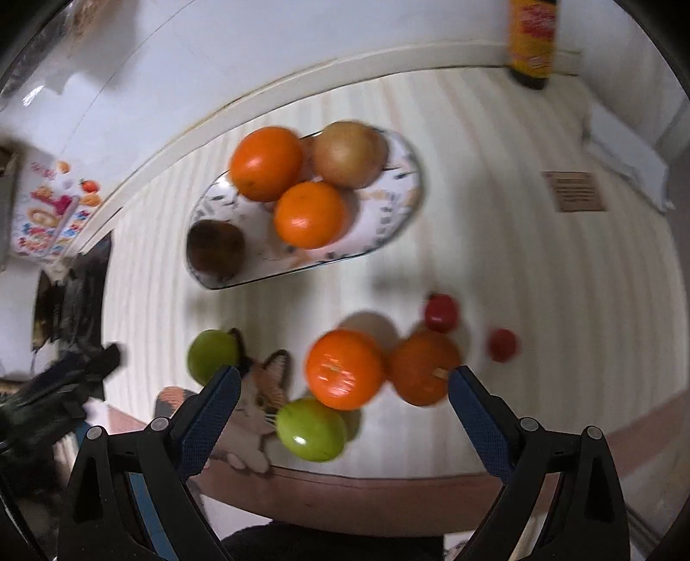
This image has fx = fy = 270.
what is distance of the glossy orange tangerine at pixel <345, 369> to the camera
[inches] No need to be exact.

About 7 inches

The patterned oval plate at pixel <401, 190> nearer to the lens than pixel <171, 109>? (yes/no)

Yes

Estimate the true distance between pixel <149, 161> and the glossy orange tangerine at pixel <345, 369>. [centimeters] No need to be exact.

About 53 centimeters

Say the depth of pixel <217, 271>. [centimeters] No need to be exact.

About 24 centimeters

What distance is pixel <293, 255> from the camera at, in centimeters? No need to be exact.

About 25 centimeters

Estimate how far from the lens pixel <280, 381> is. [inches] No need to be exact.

About 10 inches

